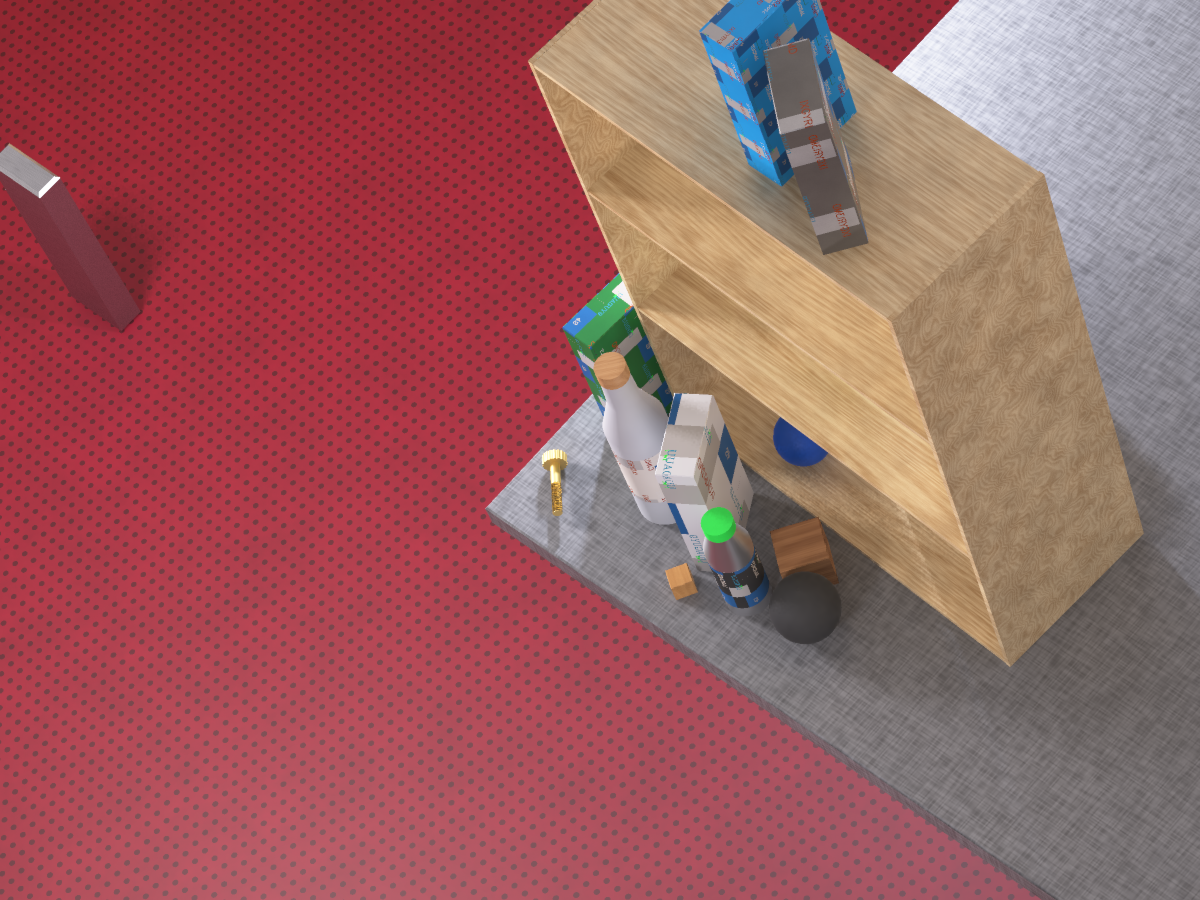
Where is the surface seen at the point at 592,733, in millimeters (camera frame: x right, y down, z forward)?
(-9, 327, 4933)

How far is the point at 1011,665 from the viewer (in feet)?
12.712

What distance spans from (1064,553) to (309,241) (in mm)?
1811

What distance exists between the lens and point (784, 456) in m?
4.012

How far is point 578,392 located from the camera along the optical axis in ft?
17.040

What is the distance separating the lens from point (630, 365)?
4.025 metres

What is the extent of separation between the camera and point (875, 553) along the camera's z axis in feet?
13.018

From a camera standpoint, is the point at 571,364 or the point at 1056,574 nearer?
the point at 1056,574

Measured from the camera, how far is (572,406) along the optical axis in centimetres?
518.5

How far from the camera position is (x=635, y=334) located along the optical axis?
13.134 ft

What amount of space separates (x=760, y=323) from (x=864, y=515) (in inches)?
8.68

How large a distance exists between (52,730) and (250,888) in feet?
1.168

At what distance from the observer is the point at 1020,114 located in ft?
13.785

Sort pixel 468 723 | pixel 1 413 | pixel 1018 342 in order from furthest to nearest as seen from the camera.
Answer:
pixel 1 413 → pixel 468 723 → pixel 1018 342

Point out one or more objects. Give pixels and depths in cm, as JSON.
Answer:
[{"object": "bottle", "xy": [634, 434], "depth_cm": 392.7}]

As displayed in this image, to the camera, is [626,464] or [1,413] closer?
[626,464]

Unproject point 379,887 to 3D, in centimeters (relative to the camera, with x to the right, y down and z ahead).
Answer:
(-25.2, 50.0, 489.4)

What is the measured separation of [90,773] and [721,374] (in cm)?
128.7
